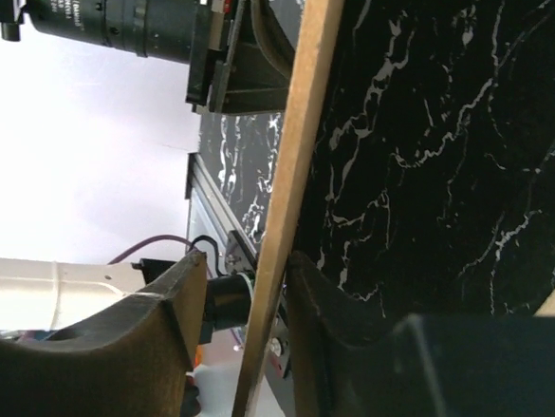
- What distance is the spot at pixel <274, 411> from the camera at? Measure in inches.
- roughly 19.2in
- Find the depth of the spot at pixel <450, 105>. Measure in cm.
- roughly 23.1cm
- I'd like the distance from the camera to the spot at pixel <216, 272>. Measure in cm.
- roughly 61.3cm
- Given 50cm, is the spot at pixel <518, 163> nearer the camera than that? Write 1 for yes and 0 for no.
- 1
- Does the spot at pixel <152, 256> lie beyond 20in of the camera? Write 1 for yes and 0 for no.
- 1
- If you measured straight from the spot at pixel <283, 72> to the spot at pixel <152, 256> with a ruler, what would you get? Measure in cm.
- roughly 57.7cm
